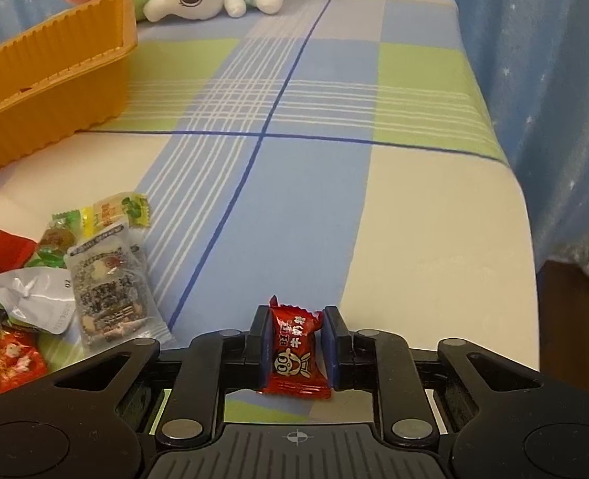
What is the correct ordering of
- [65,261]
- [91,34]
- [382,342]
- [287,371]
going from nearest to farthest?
[382,342], [287,371], [65,261], [91,34]

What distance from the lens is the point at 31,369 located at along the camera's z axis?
15.3 cm

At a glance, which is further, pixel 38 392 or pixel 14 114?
pixel 14 114

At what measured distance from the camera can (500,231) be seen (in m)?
0.198

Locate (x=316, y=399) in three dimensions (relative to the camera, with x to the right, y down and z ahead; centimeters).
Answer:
(0.9, 6.5, 15.1)

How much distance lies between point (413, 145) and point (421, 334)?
0.441ft

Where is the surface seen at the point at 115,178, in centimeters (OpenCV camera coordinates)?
(-12.7, -4.2, 25.6)

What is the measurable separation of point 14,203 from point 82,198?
7.2 cm

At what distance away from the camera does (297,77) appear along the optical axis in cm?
31.5

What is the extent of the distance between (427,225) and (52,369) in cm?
21.4

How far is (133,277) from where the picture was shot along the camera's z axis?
6.93 inches

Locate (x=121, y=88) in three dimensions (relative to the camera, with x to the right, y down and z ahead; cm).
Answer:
(-14.2, -12.2, 28.2)

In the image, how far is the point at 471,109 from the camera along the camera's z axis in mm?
272

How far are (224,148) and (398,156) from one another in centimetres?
11.7

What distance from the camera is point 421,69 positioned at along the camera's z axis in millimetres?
315

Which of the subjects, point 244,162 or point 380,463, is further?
point 244,162

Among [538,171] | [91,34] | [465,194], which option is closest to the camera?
[465,194]

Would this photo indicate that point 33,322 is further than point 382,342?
Yes

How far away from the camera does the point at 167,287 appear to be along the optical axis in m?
0.196

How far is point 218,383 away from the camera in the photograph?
74mm

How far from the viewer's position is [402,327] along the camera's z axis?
0.171 meters

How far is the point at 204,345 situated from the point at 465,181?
19.3 centimetres

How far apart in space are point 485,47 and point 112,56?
26.27 inches
